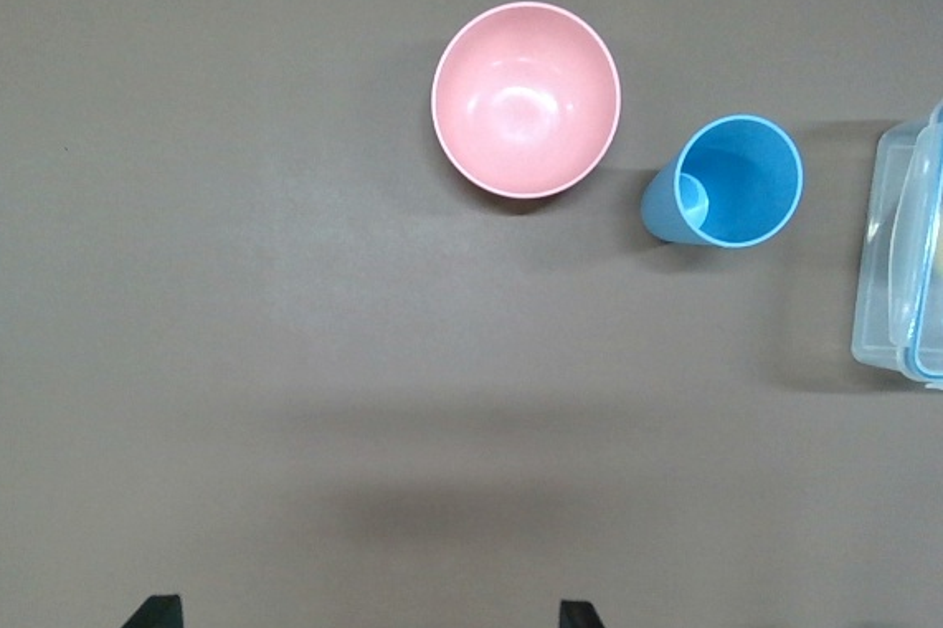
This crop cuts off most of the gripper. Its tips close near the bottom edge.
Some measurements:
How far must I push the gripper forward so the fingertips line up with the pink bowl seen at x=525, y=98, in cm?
35.1 centimeters
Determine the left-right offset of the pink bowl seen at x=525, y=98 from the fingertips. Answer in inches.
right: 3.8 inches
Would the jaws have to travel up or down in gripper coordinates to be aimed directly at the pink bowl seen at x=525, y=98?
up
